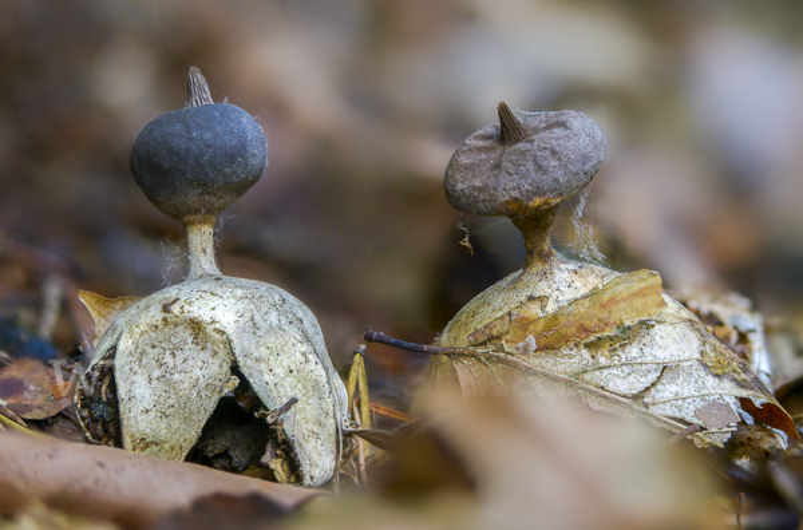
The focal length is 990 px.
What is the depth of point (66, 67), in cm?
13.3
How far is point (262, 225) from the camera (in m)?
0.138
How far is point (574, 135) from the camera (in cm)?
10.6
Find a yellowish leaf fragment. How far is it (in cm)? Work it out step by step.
Location: (580, 315)
Endpoints: (471, 343), (661, 292)
Size in pixels = sqrt((661 - 471)**2 + (343 - 292)**2) = 197 px
Real size ~ 2.0 cm
Depth = focal length * real size / size in pixels = 990 * 2.0 / 197 = 10.1 cm
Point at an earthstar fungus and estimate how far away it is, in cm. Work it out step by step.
Location: (209, 317)
Endpoints: (193, 68), (277, 478)
Size in pixels = sqrt((277 - 193)**2 + (478 - 68)**2) = 419 px
Real size ~ 4.0 cm
Depth = focal length * real size / size in pixels = 990 * 4.0 / 419 = 9.5 cm
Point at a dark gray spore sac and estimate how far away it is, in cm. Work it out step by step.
Location: (525, 163)
Endpoints: (446, 189), (604, 138)
Size in pixels = sqrt((604 - 446)**2 + (189 - 138)**2) = 166 px
Real size ~ 1.8 cm
Depth = focal length * real size / size in pixels = 990 * 1.8 / 166 = 10.7 cm
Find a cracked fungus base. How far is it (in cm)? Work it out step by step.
Location: (202, 360)
Endpoints: (101, 341), (344, 392)
Size in pixels = sqrt((344 - 101)**2 + (392 - 341)**2) = 248 px
Real size ~ 2.4 cm
Depth = focal length * real size / size in pixels = 990 * 2.4 / 248 = 9.6 cm
